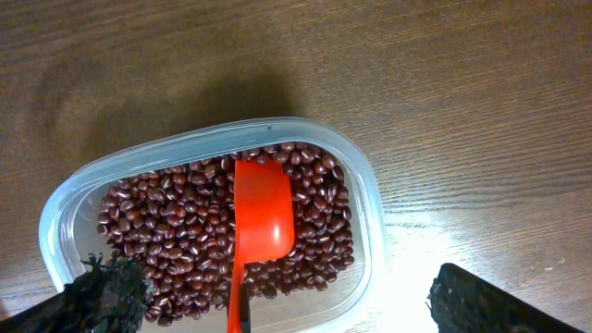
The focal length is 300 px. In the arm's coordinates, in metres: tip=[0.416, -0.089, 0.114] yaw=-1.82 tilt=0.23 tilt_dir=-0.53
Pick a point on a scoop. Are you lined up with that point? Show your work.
Scoop: pixel (264, 215)
Going straight down, the gripper lands at: (286, 212)
Offset right in the image ≈ -0.011 m
Offset up in the image ≈ 0.000 m
Image right, in the arm's axes = (cos(yaw), sin(yaw)) = (cos(-1.82), sin(-1.82)) = (-0.247, -0.969)
Image up, in the arm's axes = (-sin(yaw), cos(yaw)) = (0.969, -0.247)
Move = offset right × image right + offset up × image up = -0.011 × (-0.247, -0.969) + 0.000 × (0.969, -0.247) = (0.003, 0.011) m
New position = tip + move = (0.416, -0.089) + (0.003, 0.011) = (0.419, -0.078) m
Distance to move = √(0.003² + 0.011²) = 0.011 m
Lined up (within 0.02 m)? 0.011 < 0.02, so yes
